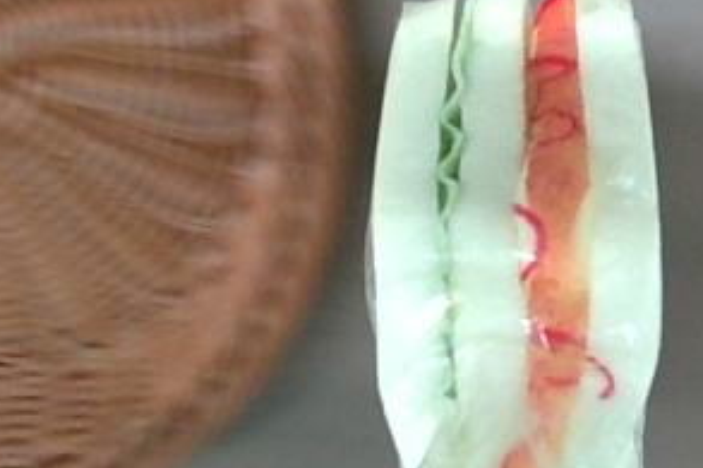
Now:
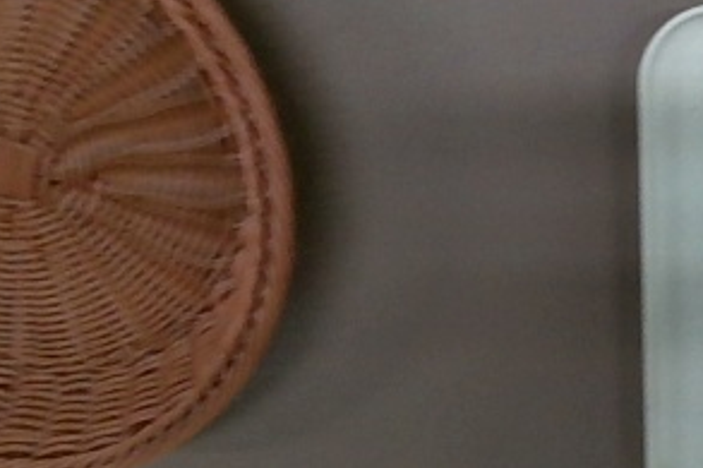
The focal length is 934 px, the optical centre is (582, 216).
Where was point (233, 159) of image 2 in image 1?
[248, 69]
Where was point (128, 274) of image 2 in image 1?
[63, 226]
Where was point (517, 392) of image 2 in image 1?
hidden
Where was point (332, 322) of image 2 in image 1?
[361, 329]
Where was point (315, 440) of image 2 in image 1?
out of view
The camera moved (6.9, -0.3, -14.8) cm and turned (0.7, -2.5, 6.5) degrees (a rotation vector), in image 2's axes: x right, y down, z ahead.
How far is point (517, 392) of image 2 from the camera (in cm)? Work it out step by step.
Same point in image 1: hidden, so can't triangulate
Estimated depth: about 47.5 cm
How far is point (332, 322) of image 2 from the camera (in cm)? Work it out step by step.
Same point in image 1: (361, 329)
Lens distortion: small
Without the rotation = (361, 329) rotated by (-0.7, 2.5, -6.5) degrees = (418, 361)
Disparity in x = 418 - 332 = 86 px
Pixels from centre = 418 - 582 = -164 px
Depth = (focal length * move right - pixels from centre * move ahead) / disparity = (934 * 6.9 - (-164) * (-14.8)) / 86 = (6444.6 - 2427.2) / 86 = 4017.4 / 86 = 46.7 cm
